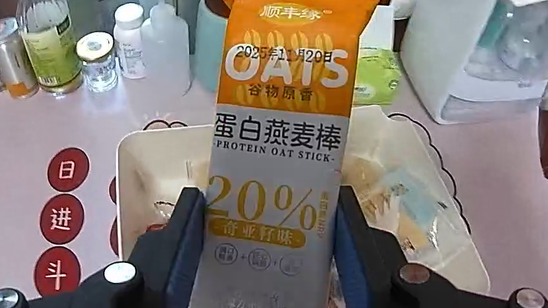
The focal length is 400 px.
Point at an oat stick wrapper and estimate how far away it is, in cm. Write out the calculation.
Location: (280, 171)
Edge pixels: (210, 159), (341, 177)
Size in the image = √((341 − 210)² + (177 − 159)²) = 132 px
True size ≈ 3.7 cm
Distance from the camera = focal length × true size ÷ size in the image = 400 × 3.7 ÷ 132 = 11.2 cm
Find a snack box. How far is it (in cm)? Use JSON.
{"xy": [383, 140], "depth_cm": 45.9}
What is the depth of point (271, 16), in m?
0.116
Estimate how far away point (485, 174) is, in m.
0.476
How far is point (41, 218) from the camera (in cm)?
38.0
